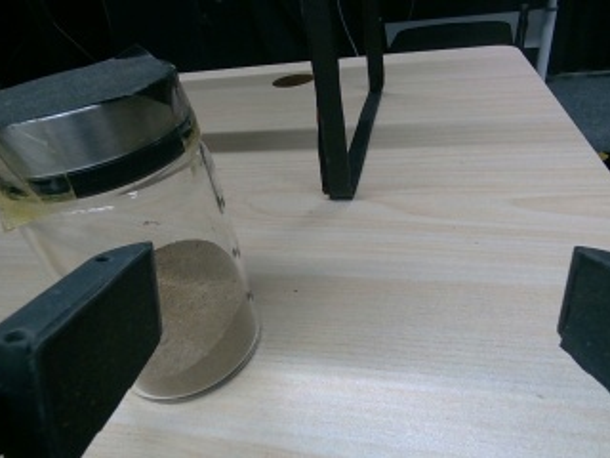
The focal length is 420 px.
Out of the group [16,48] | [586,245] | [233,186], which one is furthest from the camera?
[16,48]

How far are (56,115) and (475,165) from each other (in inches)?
9.15

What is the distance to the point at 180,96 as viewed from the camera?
0.12m

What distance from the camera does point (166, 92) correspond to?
0.357 ft

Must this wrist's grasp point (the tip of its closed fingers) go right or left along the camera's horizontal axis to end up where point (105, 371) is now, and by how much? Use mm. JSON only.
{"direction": "left", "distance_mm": 45}

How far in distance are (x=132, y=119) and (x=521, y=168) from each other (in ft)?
0.74

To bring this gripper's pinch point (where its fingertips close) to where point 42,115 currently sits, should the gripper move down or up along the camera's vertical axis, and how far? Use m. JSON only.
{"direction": "up", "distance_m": 0.032}

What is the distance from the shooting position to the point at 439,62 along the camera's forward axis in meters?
0.46

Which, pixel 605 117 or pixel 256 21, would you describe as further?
pixel 256 21

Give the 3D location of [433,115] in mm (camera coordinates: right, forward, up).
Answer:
(105, 332, 92)

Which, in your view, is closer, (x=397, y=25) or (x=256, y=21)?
(x=397, y=25)

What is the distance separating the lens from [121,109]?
98 mm

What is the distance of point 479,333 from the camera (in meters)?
0.15

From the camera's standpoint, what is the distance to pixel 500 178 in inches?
9.49

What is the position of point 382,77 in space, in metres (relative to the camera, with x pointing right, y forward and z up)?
(0.073, 0.389, 0.143)

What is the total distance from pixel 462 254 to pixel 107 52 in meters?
1.93

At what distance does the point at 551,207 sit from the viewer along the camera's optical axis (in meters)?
0.21

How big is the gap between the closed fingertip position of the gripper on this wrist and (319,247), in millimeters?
102

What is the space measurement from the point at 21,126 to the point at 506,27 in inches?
63.47

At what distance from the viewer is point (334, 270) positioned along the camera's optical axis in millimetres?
198

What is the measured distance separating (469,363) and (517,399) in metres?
0.02

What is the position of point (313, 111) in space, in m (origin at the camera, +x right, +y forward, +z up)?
(0.008, 0.382, 0.108)

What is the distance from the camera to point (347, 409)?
13.9cm

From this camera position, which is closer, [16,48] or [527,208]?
[527,208]

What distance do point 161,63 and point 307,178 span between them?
0.16 metres

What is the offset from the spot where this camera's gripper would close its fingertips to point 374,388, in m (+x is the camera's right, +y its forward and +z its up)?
(0.012, 0.032, -0.049)

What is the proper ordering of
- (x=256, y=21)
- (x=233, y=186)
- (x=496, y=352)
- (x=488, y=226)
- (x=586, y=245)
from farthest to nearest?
(x=256, y=21), (x=233, y=186), (x=488, y=226), (x=586, y=245), (x=496, y=352)
